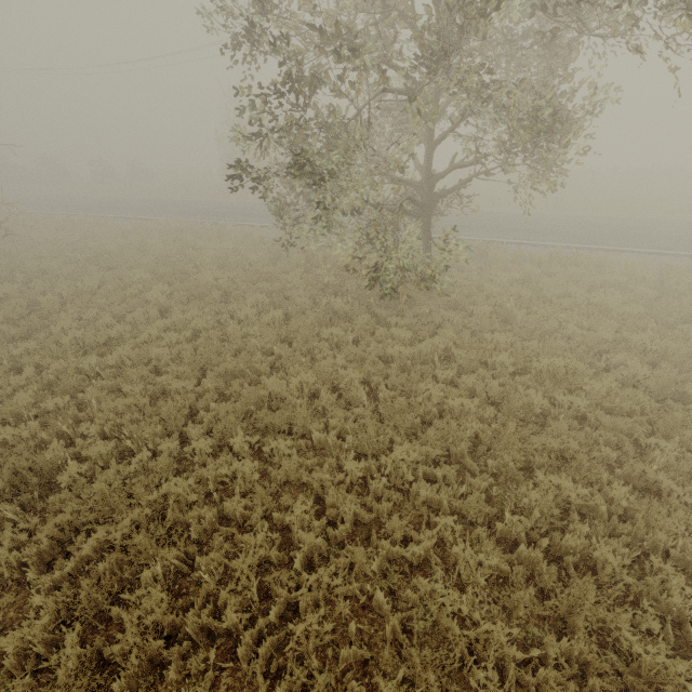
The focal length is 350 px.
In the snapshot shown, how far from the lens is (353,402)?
7105mm

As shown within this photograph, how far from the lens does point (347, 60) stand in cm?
656

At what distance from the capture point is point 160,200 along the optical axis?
1131 inches

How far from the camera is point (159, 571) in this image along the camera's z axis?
4223 millimetres

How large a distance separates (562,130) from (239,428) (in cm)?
968

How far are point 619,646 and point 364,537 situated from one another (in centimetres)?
295

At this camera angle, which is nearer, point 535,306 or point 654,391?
point 654,391

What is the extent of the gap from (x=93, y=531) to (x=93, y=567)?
1.88 feet

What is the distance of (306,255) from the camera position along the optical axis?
14.7 meters

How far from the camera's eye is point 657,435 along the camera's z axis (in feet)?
19.5

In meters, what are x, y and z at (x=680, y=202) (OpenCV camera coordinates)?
(21.87, -9.36, 22.61)

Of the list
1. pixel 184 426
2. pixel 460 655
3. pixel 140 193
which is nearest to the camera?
pixel 460 655

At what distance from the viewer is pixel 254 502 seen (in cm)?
484

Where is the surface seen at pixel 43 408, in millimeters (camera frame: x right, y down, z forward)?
(-5909, 1216, 6766)

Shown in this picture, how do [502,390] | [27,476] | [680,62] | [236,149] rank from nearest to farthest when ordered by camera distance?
[27,476]
[502,390]
[236,149]
[680,62]

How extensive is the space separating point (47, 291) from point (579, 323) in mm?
17056

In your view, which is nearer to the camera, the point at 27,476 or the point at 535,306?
the point at 27,476

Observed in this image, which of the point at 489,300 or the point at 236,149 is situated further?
the point at 236,149

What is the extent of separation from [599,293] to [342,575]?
1099 centimetres

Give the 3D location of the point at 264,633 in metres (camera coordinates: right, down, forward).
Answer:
(-0.90, 3.18, 3.83)

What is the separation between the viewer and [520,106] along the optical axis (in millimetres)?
7391

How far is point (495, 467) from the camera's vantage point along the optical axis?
222 inches
